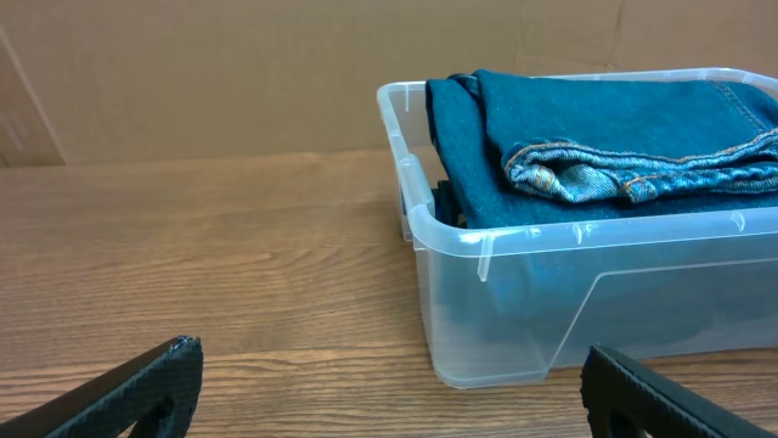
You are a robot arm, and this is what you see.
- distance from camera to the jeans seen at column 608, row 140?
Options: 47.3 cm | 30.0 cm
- 30.0 cm
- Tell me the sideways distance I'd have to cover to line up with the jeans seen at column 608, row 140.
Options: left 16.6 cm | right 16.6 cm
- right 16.6 cm
